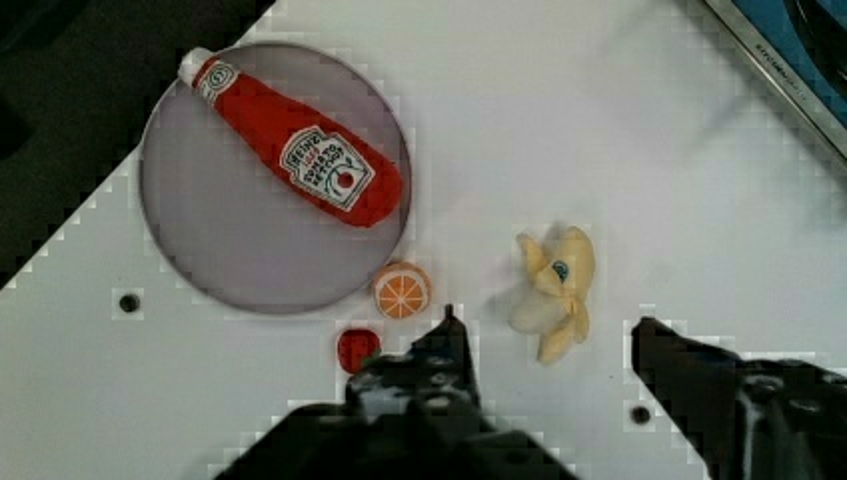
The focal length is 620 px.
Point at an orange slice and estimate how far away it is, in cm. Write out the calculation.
Location: (402, 291)
Edge pixels: (375, 296), (429, 282)
Apparent size = √((429 − 375)² + (296 − 282)²) = 56 px
Actual size ≈ 5.0 cm
Depth = focal length × actual size ÷ apparent size = 620 × 5.0 ÷ 56 = 55.4 cm
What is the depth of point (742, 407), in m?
0.126
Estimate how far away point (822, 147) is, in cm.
57.6
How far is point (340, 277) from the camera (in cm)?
56.6
